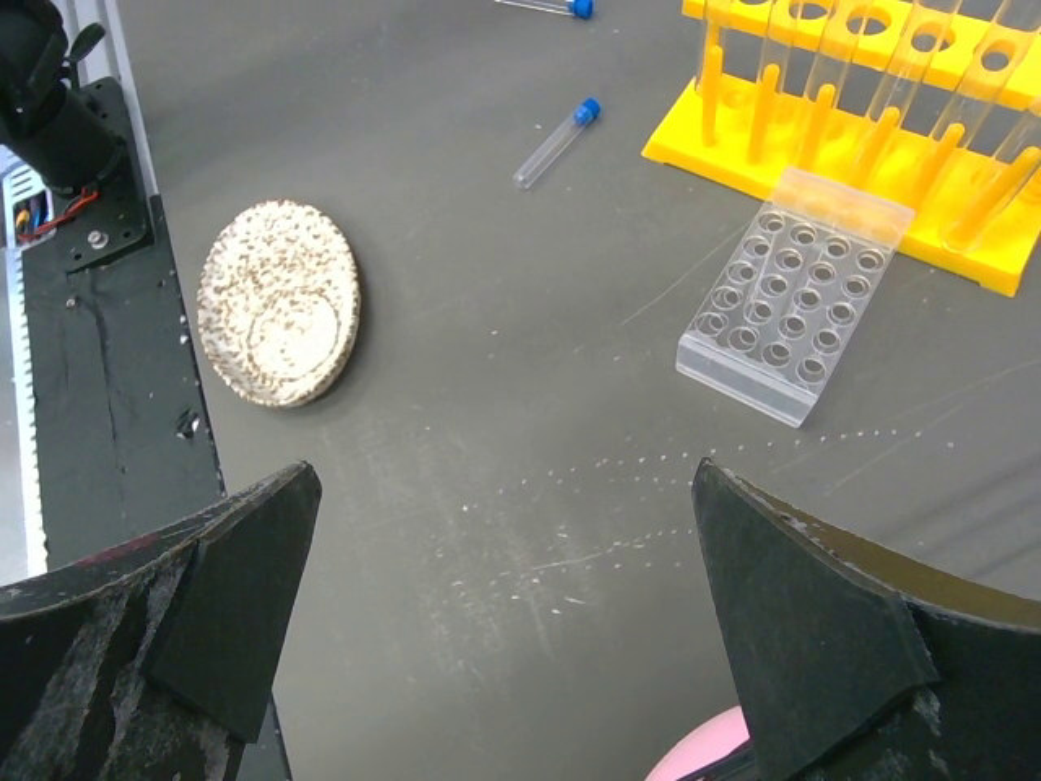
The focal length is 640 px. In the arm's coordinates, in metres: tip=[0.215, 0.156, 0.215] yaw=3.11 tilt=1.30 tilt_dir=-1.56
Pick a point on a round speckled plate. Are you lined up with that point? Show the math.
Round speckled plate: pixel (280, 296)
Going straight down, the gripper lands at: (563, 593)
Gap right in the picture ≈ -0.188 m
Gap up in the picture ≈ 0.196 m
Picture right, in the arm's axes = (cos(yaw), sin(yaw)) = (cos(3.11), sin(3.11)) = (-1.000, 0.032)
Picture up, in the arm's axes = (-sin(yaw), cos(yaw)) = (-0.032, -1.000)
Move = gap right × picture right + gap up × picture up = -0.188 × (-1.000, 0.032) + 0.196 × (-0.032, -1.000) = (0.182, -0.202) m
Target = tip + move = (0.215, 0.156) + (0.182, -0.202) = (0.397, -0.046) m
Length of the move = √(0.182² + (-0.202)²) = 0.272 m
Lined up (within 0.02 m)? 0.272 ≥ 0.02, so no
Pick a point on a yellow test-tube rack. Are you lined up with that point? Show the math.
Yellow test-tube rack: pixel (732, 130)
Going straight down, the gripper lands at: (563, 593)
Gap right in the picture ≈ 0.119 m
Gap up in the picture ≈ 0.287 m
Picture right, in the arm's axes = (cos(yaw), sin(yaw)) = (cos(3.11), sin(3.11)) = (-1.000, 0.032)
Picture up, in the arm's axes = (-sin(yaw), cos(yaw)) = (-0.032, -1.000)
Move = gap right × picture right + gap up × picture up = 0.119 × (-1.000, 0.032) + 0.287 × (-0.032, -1.000) = (-0.128, -0.283) m
Target = tip + move = (0.215, 0.156) + (-0.128, -0.283) = (0.087, -0.127) m
Length of the move = √((-0.128)² + (-0.283)²) = 0.311 m
Lined up (within 0.02 m)? 0.311 ≥ 0.02, so no
